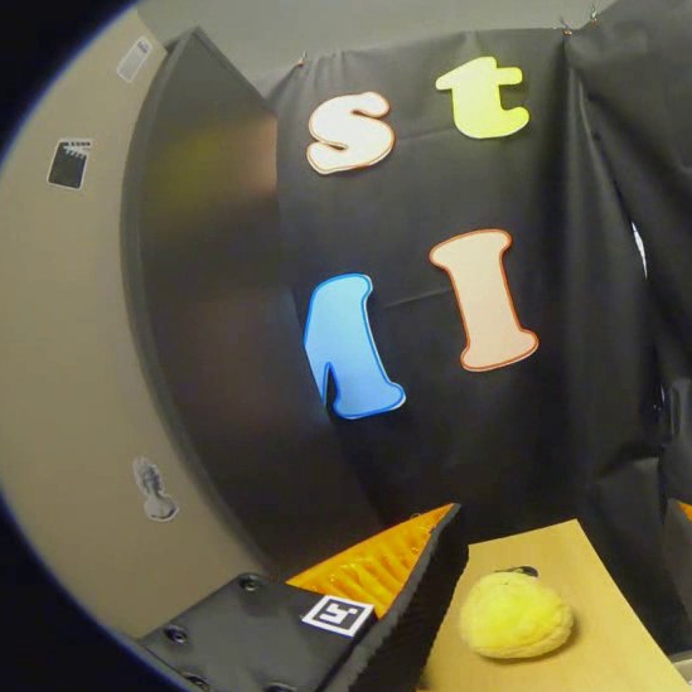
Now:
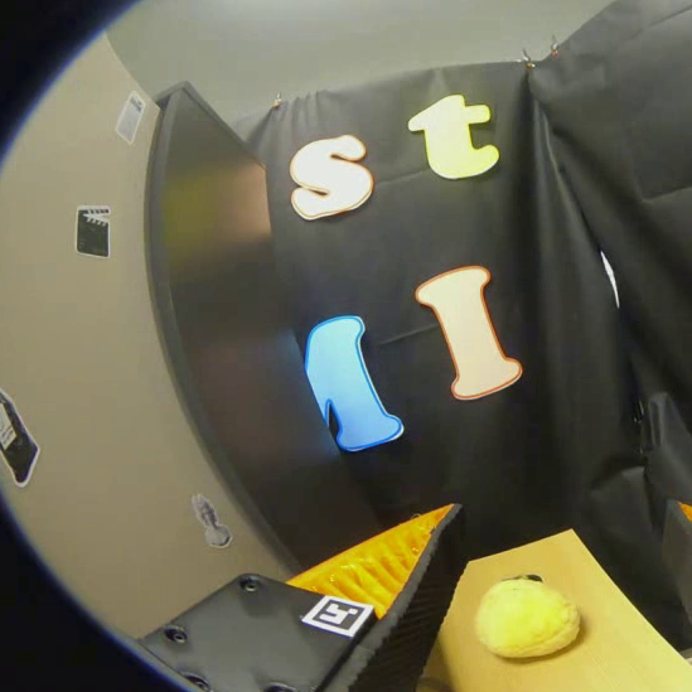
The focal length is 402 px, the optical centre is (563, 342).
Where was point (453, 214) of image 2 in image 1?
[476, 175]
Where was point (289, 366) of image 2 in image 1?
[284, 324]
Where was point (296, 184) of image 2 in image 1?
[313, 138]
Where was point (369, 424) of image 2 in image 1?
[369, 391]
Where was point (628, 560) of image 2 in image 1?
[629, 553]
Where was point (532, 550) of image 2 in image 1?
[530, 539]
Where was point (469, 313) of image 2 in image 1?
[486, 278]
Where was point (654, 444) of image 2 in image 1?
[673, 433]
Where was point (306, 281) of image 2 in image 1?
[313, 237]
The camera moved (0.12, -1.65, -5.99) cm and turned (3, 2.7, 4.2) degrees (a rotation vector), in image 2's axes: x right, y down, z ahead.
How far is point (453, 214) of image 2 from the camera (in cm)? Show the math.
Same point in image 1: (476, 175)
Lens distortion: too large to triangulate
Estimated depth ≈ 84.6 cm
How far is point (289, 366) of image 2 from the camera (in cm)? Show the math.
Same point in image 1: (284, 324)
Lens distortion: too large to triangulate
Estimated depth ≈ 44.1 cm
